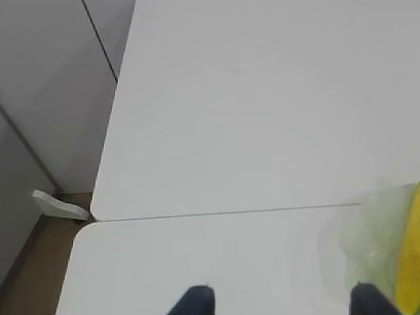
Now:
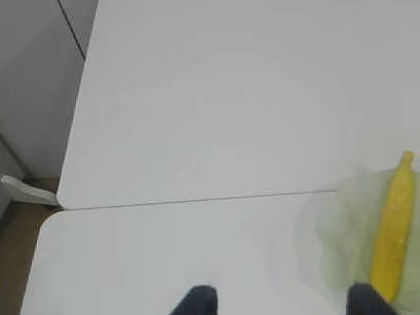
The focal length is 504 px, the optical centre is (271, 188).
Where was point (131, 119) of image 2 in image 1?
[162, 135]
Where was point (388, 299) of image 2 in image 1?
[412, 310]
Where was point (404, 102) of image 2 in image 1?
out of view
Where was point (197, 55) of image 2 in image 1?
[225, 75]
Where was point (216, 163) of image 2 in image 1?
[243, 177]
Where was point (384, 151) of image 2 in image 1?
[407, 166]
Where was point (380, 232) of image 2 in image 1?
[404, 245]
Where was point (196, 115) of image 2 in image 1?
[224, 131]
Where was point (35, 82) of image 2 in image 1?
[68, 101]
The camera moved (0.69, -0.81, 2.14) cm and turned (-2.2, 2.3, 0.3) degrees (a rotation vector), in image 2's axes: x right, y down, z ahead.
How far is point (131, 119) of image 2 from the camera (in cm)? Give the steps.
Same point in image 1: (162, 135)
Lens distortion: small
With the camera's turn undone = (162, 135) rotated by (2.2, -2.3, -0.3) degrees = (140, 115)
Parallax in x = 140 - 131 = 9 px, too small to triangulate
Depth ≈ 81.9 cm
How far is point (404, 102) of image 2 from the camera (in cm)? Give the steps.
Same point in image 1: out of view, so can't triangulate
Depth ≈ 81.3 cm
